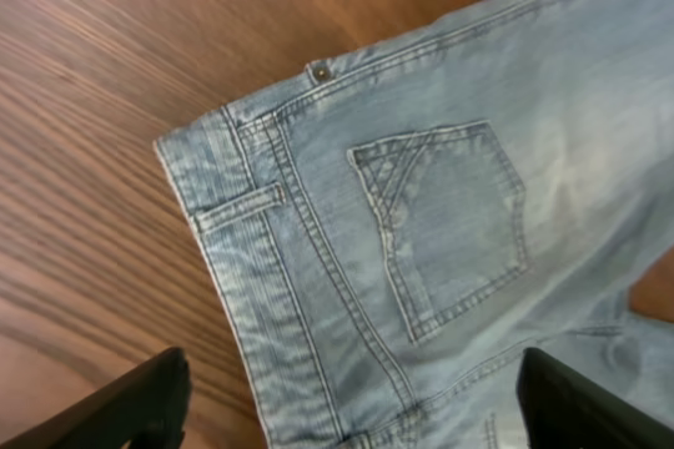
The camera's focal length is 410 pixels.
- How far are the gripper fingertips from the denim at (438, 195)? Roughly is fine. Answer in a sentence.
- Distance from the claw tips to the denim is estimated at 204 mm.
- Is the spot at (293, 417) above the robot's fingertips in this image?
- No.
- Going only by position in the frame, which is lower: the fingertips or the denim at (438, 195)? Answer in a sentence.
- The fingertips are lower in the frame.
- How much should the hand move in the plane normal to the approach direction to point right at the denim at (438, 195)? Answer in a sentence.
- Aligning the claw with the denim at (438, 195) in the gripper frame takes 57 mm right and 33 mm down.
